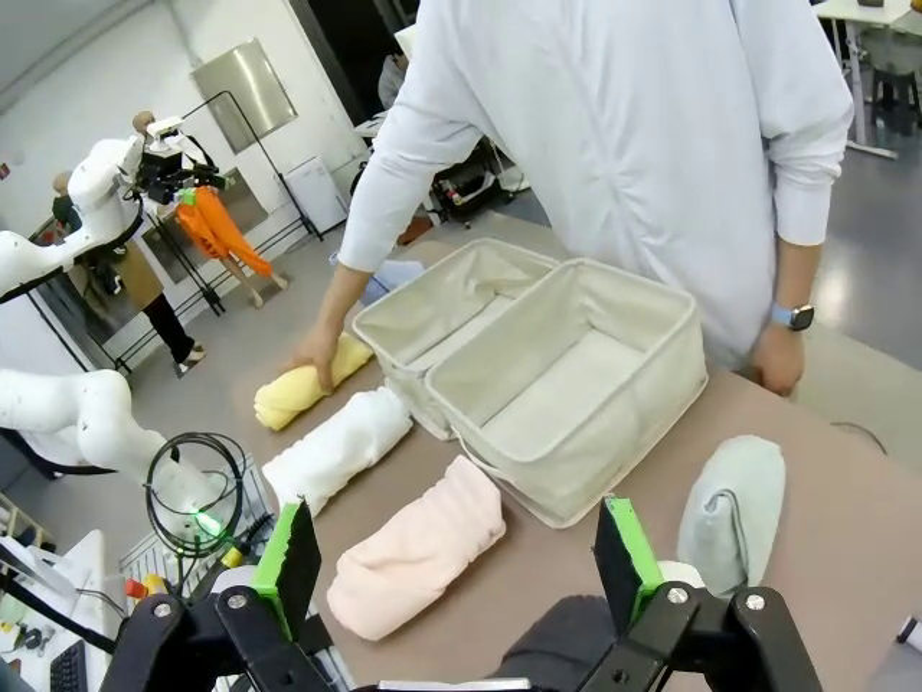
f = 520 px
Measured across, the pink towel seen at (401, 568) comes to 9.8cm.
